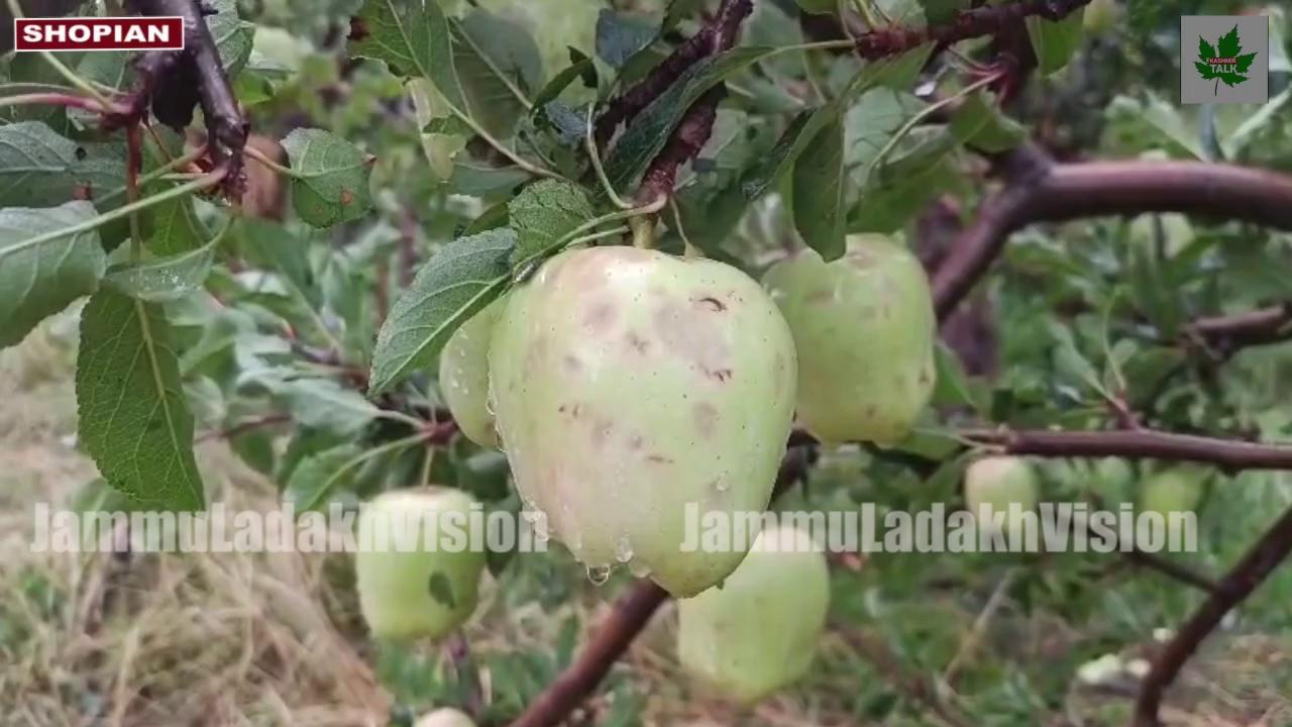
**Question:** I'm wondering how far the surface at column 964, row 11 is from the bruised green apple at column 642, row 405.
**Answer:** 15.2 cm

**Question:** What is the distance between the surface at column 625, row 509 and the surface at column 184, row 9, measured point to point?
**Answer:** 14.1 cm

**Question:** Checking: how far is the bruised green apple at column 642, row 405 from my camera right now?
**Answer:** 40.8 cm

**Question:** Now determine: the surface at column 651, row 341 or the surface at column 964, row 11, which is farther from the camera?
**Answer:** the surface at column 964, row 11

**Question:** What's the distance from my viewpoint to the surface at column 625, row 509?
**Answer:** 41.1 cm

**Question:** How far does the surface at column 184, row 9 lie from the point of view of this shot?
**Answer:** 41.7 cm

